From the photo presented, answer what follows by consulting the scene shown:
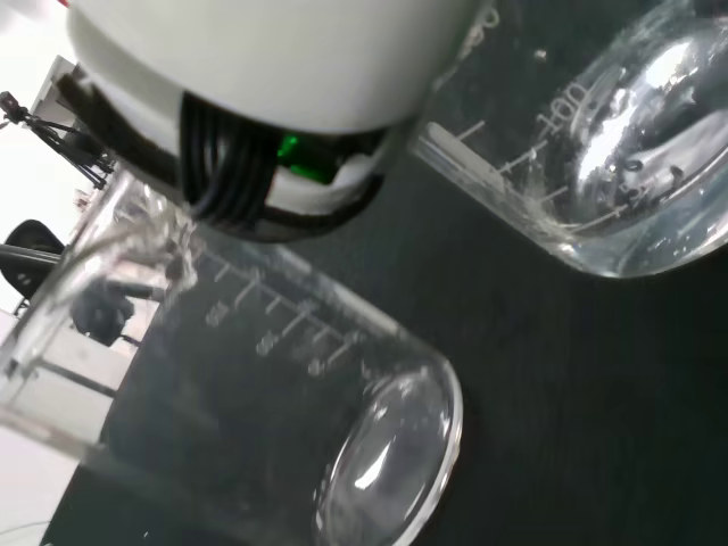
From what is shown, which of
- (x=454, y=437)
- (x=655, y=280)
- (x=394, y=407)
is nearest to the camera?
(x=655, y=280)

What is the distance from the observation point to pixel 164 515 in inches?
11.82

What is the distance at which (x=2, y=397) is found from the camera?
133 millimetres

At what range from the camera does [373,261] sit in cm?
27.2

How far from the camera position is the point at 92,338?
136 mm

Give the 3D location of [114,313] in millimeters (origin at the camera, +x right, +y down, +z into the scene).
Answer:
(-49, 8, 137)

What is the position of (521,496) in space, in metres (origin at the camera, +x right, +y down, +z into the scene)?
(0.031, 0.046, 0.143)

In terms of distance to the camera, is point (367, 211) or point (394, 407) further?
point (367, 211)

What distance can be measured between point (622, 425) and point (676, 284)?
0.03 metres

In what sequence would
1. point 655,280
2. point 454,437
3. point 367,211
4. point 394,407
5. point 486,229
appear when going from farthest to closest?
point 367,211
point 486,229
point 394,407
point 454,437
point 655,280

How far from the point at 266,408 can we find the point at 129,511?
21.2cm

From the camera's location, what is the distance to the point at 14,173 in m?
3.42

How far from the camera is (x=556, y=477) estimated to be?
5.45 inches

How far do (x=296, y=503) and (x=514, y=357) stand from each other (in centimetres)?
6.8

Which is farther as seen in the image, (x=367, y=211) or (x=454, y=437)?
(x=367, y=211)

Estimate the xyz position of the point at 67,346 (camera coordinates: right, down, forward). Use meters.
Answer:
(-0.057, 0.014, 0.134)

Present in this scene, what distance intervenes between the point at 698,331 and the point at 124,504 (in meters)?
0.31

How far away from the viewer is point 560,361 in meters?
0.15

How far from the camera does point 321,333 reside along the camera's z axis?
0.565ft

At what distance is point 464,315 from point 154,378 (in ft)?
0.28

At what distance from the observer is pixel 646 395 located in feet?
0.43

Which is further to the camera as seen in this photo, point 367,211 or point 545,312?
point 367,211

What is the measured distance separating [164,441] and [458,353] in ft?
0.26
